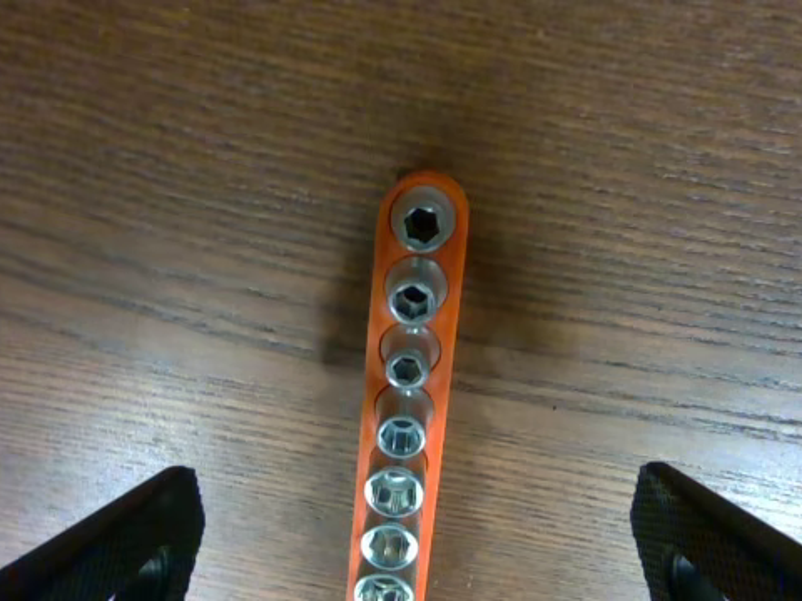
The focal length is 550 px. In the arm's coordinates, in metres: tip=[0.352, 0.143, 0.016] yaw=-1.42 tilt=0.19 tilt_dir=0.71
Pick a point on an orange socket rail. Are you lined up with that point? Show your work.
Orange socket rail: pixel (421, 231)
Spot straight below the gripper: (420, 467)
Error right in the image ≈ 0.000 m
Error up in the image ≈ 0.045 m
Image right, in the arm's axes = (cos(yaw), sin(yaw)) = (cos(-1.42), sin(-1.42)) = (0.150, -0.989)
Image up, in the arm's axes = (-sin(yaw), cos(yaw)) = (0.989, 0.150)
Move = error right × image right + error up × image up = 0.000 × (0.150, -0.989) + 0.045 × (0.989, 0.150) = (0.045, 0.007) m
Goal = tip + move = (0.352, 0.143) + (0.045, 0.007) = (0.397, 0.150) m
Length of the move = √(0.045² + 0.007²) = 0.046 m
Lined up (within 0.02 m)? 0.046 ≥ 0.02, so no
